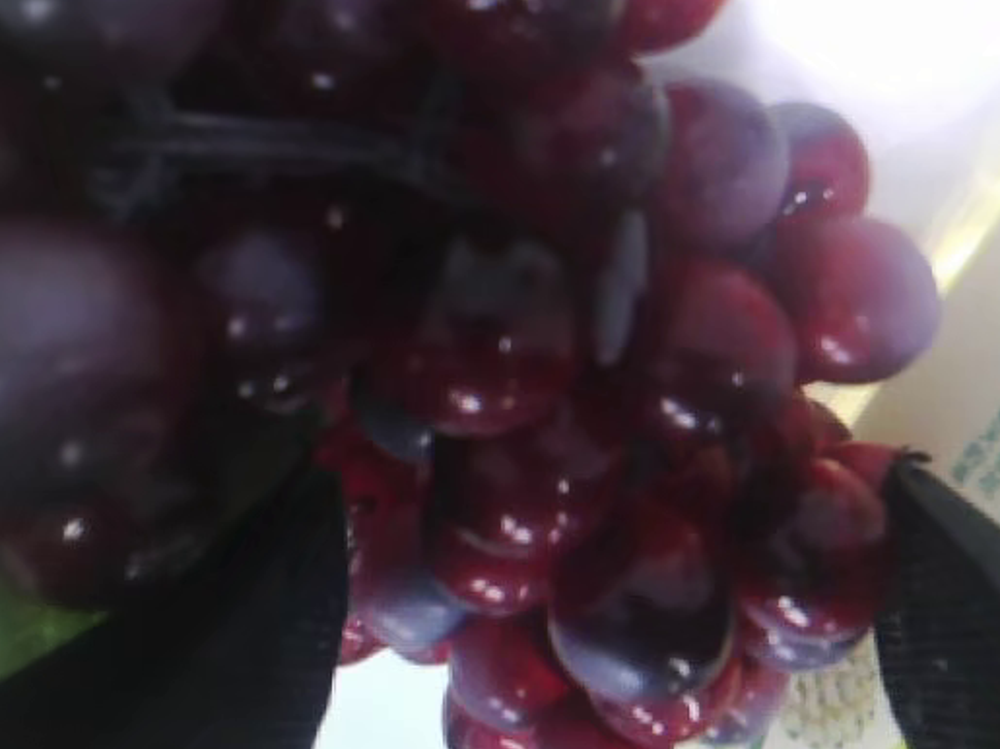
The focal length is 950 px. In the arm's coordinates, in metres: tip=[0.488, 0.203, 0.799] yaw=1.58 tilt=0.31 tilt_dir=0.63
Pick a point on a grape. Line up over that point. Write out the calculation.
Grape: at (513, 336)
Spot straight below the gripper: (609, 536)
Gap right in the image ~ -0.012 m
Gap up in the image ~ 0.045 m
Image right, in the arm's axes = (cos(yaw), sin(yaw)) = (cos(1.58), sin(1.58)) = (-0.009, 1.000)
Image up, in the arm's axes = (-sin(yaw), cos(yaw)) = (-1.000, -0.009)
Move = gap right * image right + gap up * image up = -0.012 * (-0.009, 1.000) + 0.045 * (-1.000, -0.009) = (-0.045, -0.012) m
Target = tip + move = (0.488, 0.203) + (-0.045, -0.012) = (0.443, 0.191) m
Distance to move = sqrt((-0.045)**2 + (-0.012)**2) = 0.047 m
Already lined up (within 0.02 m)? 0.047 >= 0.02, so no
